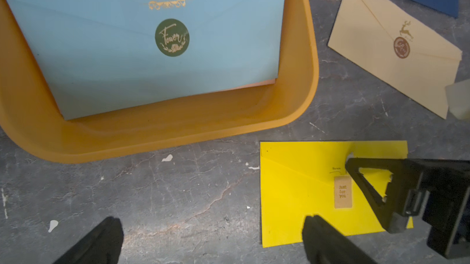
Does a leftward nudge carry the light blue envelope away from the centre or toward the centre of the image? Away from the centre.
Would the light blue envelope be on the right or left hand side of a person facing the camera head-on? Right.
